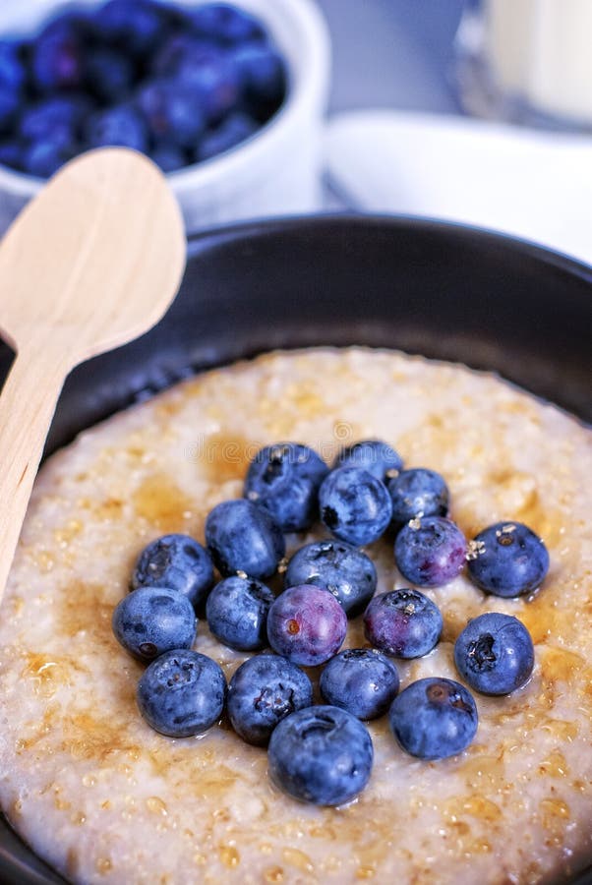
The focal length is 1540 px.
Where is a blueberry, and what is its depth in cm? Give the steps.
Position in the image: (321, 755)
Opposite edges: (268, 749), (372, 761)
Size in pixels = √((372 − 268)² + (761 − 749)²) = 105 px
Actual size ≈ 1.6 cm
Depth = focal length × actual size / size in pixels = 1540 × 1.6 / 105 = 23.5 cm
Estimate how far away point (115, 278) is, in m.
0.31
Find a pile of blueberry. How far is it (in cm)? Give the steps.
Position in the image: (323, 617)
Opposite edges: (122, 643), (541, 581)
Size in pixels = √((541 − 122)² + (643 − 581)²) = 424 px
Actual size ≈ 7.0 cm
Depth = focal length × actual size / size in pixels = 1540 × 7.0 / 424 = 25.4 cm
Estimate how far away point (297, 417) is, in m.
0.31
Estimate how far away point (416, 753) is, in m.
0.24
